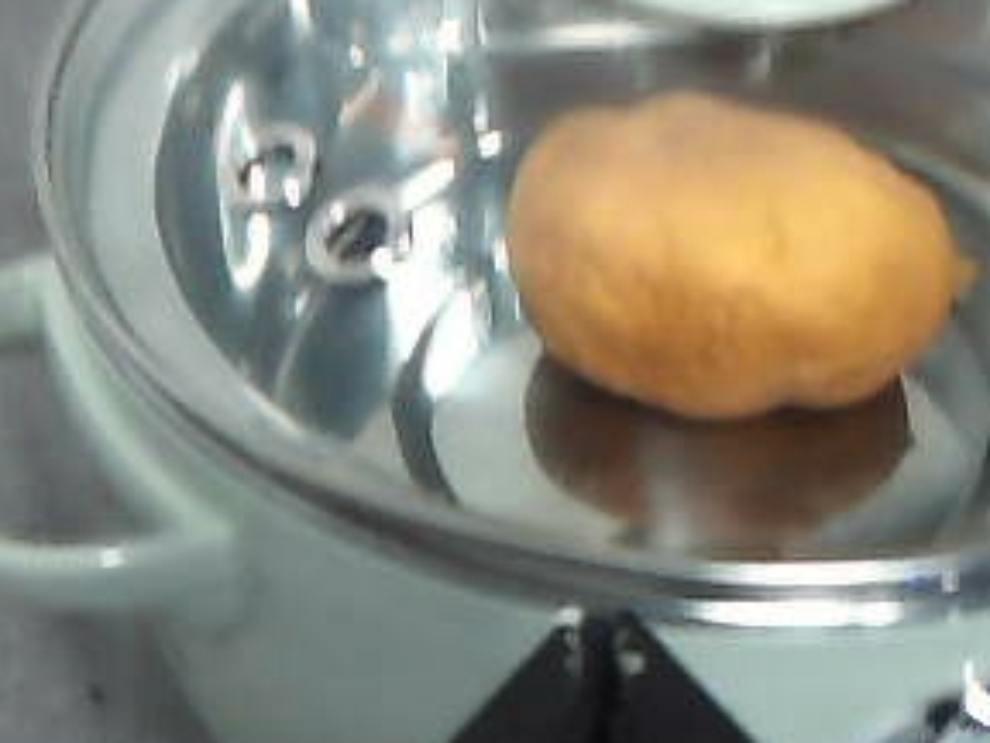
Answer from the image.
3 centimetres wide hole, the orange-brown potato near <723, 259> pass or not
No.

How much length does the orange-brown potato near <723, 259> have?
Looks like 8.9 centimetres.

